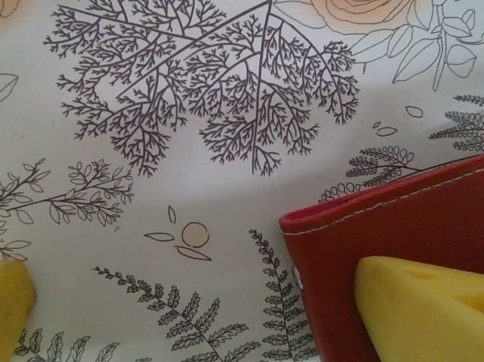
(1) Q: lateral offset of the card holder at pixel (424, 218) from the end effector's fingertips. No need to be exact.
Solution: right by 0.06 metres
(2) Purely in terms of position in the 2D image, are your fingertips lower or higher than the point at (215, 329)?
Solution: higher
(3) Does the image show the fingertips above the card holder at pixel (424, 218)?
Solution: no
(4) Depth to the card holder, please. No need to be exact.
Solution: ~0.09 metres
